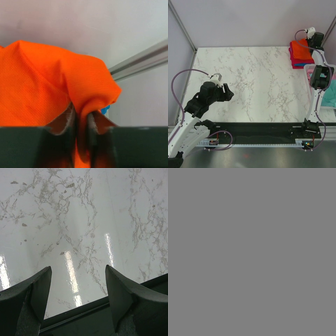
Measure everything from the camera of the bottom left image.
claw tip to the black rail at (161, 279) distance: 16.2 inches
